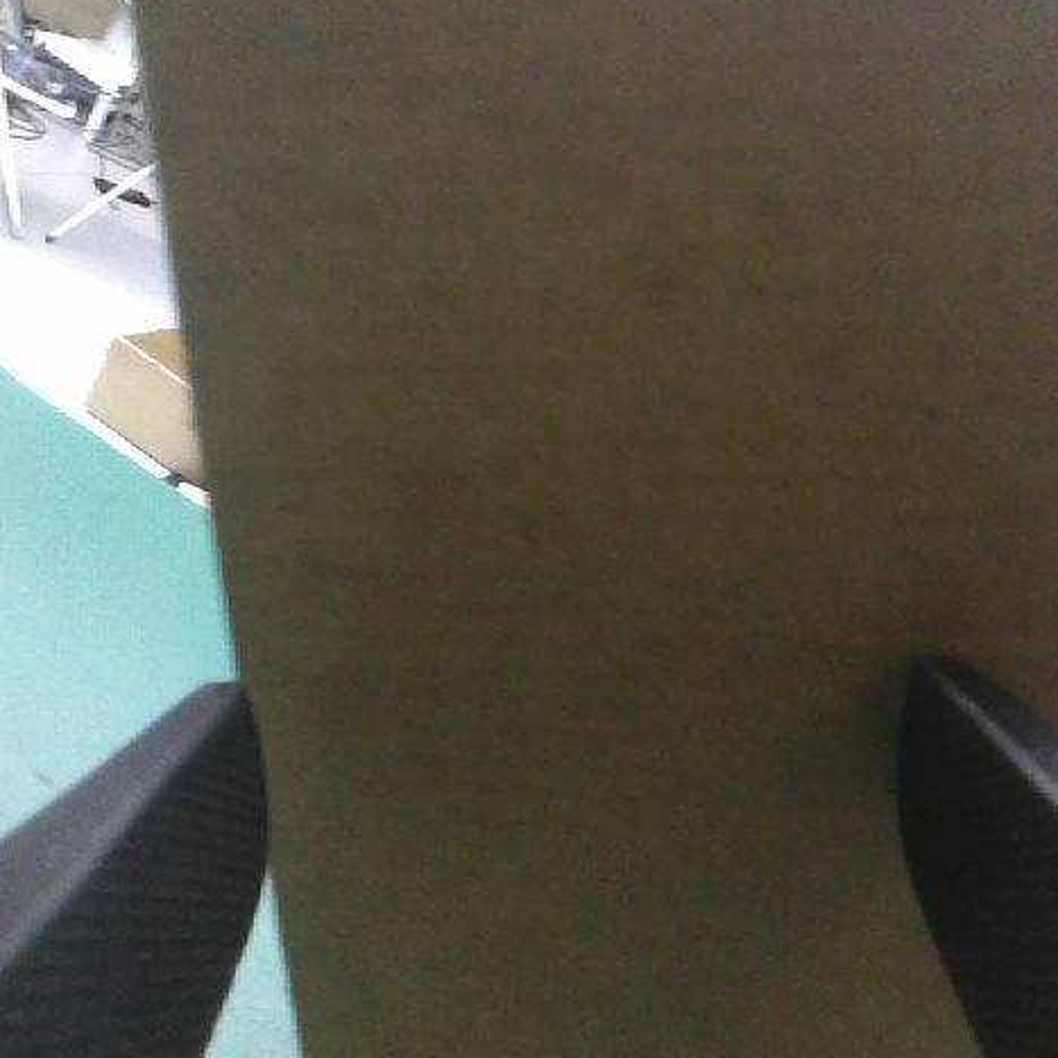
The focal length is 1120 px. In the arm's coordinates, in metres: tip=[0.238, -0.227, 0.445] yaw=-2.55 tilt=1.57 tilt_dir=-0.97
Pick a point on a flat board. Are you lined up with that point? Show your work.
Flat board: at (694, 470)
Going straight down, the gripper lands at: (585, 752)
Error right in the image ≈ -0.007 m, ignoring height (the point only appears right of the landing spot because of the viewpoint)
Error up in the image ≈ 0.004 m
Image right, in the arm's axes = (cos(yaw), sin(yaw)) = (cos(-2.55), sin(-2.55)) = (-0.830, -0.558)
Image up, in the arm's axes = (-sin(yaw), cos(yaw)) = (0.558, -0.830)
Move = error right * image right + error up * image up = -0.007 * (-0.830, -0.558) + 0.004 * (0.558, -0.830) = (0.008, 0.001) m
Target = tip + move = (0.238, -0.227) + (0.008, 0.001) = (0.246, -0.226) m
Length of the move = sqrt(0.008^2 + 0.001^2) = 0.008 m
Lined up (within 0.02 m)? 0.008 < 0.02, so yes
